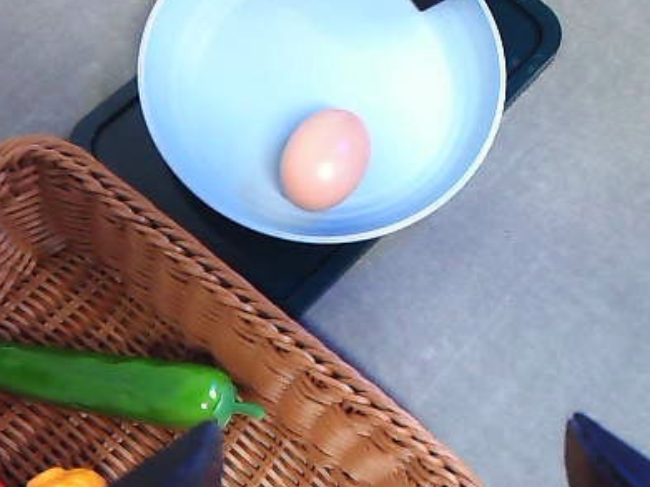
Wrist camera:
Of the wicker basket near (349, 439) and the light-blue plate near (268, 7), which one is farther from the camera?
the light-blue plate
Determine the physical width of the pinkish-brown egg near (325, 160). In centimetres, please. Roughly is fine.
5 cm
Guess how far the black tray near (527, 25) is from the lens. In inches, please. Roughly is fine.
19 in
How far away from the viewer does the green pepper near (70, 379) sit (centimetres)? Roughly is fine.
35 cm
